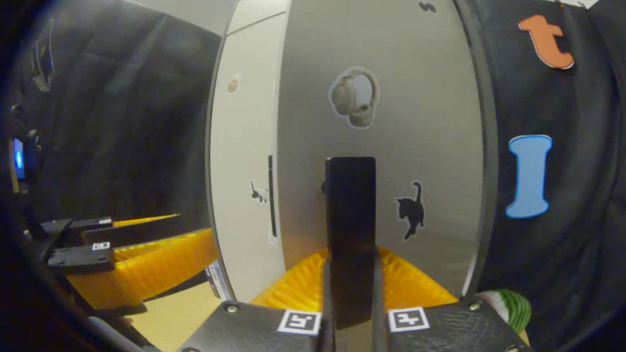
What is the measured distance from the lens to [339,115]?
14.7 cm

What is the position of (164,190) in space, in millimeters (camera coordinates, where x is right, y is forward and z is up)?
(-542, 701, -76)

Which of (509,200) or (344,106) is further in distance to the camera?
(509,200)

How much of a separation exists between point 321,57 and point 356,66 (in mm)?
27

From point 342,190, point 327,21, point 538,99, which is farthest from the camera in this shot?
point 538,99

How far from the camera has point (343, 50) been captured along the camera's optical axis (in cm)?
14.4

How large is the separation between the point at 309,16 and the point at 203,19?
0.996 metres

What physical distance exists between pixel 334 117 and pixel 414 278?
4.78 inches

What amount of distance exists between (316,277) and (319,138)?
0.096m

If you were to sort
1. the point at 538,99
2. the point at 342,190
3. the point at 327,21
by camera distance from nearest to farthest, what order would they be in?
the point at 342,190
the point at 327,21
the point at 538,99

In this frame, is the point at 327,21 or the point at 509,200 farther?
the point at 509,200

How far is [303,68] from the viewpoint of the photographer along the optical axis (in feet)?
0.464

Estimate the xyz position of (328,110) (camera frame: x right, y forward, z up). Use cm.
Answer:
(0.9, 14.6, 5.0)

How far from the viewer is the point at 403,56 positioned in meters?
0.149

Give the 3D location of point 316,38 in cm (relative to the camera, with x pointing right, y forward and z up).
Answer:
(-0.2, 14.0, 11.4)

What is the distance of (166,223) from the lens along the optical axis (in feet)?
2.291

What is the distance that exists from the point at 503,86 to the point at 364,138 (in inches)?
23.60

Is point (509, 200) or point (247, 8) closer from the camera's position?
point (247, 8)

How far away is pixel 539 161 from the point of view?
15.17 inches

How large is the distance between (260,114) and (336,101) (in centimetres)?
5.4

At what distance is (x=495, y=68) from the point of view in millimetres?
417

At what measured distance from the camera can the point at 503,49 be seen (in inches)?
15.24

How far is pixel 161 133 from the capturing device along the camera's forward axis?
2.246ft
